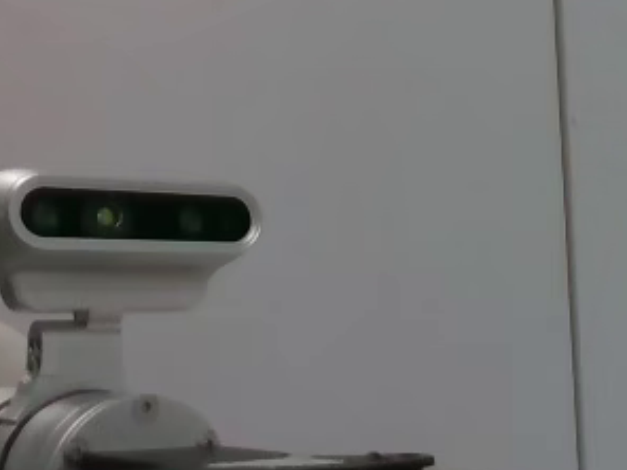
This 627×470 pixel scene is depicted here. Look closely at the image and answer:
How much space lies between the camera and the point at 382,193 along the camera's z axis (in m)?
0.817

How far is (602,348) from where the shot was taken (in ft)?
2.799

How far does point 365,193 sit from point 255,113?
86mm

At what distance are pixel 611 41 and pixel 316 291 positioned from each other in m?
0.262

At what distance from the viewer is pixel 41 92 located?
0.776 metres

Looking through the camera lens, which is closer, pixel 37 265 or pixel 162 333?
pixel 37 265

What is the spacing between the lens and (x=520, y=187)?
837 mm

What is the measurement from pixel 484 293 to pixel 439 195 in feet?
0.233

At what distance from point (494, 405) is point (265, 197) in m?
0.204

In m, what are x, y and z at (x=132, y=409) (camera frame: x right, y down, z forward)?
(-0.065, 0.063, 0.478)

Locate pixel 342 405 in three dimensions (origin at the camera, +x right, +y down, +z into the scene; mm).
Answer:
(18, 108, 816)

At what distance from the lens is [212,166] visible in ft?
2.609

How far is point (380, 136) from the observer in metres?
0.816

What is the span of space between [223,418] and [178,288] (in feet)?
0.954

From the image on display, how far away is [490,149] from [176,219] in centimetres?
37.3

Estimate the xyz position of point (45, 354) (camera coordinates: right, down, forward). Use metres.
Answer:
(-0.101, 0.045, 0.508)

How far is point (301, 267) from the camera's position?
0.809 meters

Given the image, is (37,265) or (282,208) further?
(282,208)

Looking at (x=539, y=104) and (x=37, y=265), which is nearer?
(x=37, y=265)

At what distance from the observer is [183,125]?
0.792 metres

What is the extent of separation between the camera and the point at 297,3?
0.802 meters
